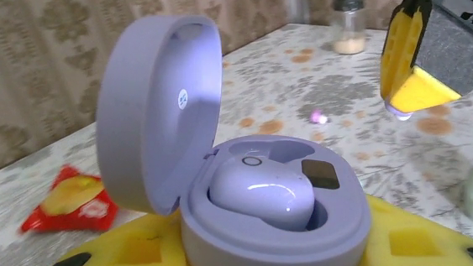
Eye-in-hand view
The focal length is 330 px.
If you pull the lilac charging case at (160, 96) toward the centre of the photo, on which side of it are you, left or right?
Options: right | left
right
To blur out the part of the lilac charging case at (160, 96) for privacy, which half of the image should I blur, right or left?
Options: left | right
left
